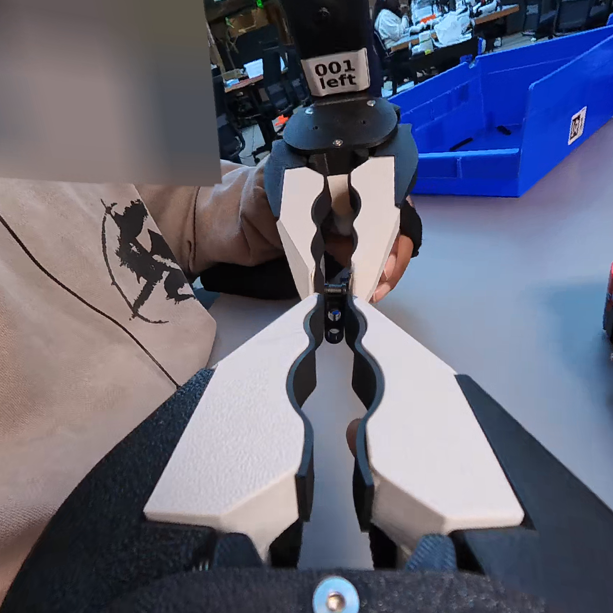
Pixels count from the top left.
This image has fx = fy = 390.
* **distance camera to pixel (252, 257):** 39.7 centimetres.
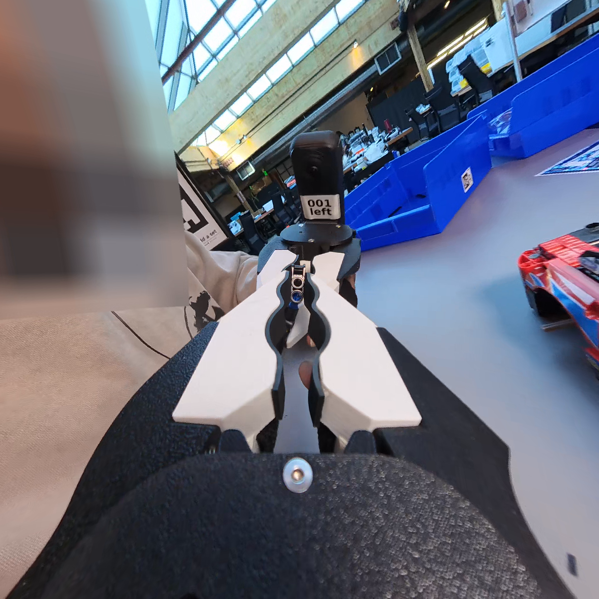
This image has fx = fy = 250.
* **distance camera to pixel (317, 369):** 7.9 centimetres.
